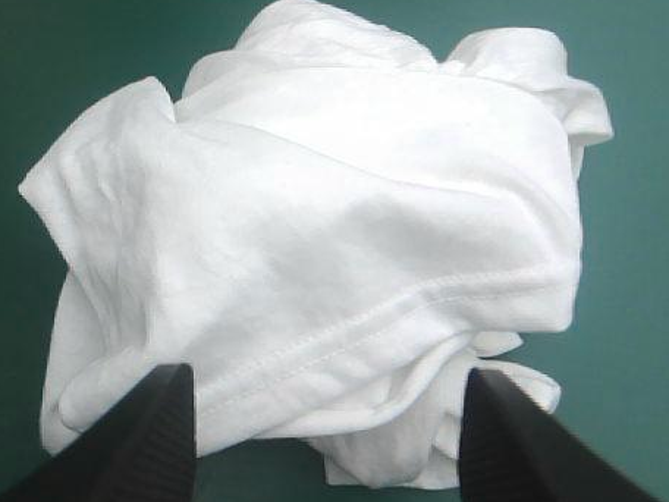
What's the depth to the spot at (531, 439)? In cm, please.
Roughly 9.5 cm.
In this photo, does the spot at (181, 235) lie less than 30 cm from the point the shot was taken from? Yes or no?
Yes
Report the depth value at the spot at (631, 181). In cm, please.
About 30.1 cm.
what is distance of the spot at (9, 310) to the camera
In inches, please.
It's about 11.4 in away.
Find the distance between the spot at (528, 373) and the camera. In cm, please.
I'd estimate 26.3 cm.
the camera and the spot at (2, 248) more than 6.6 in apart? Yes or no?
Yes
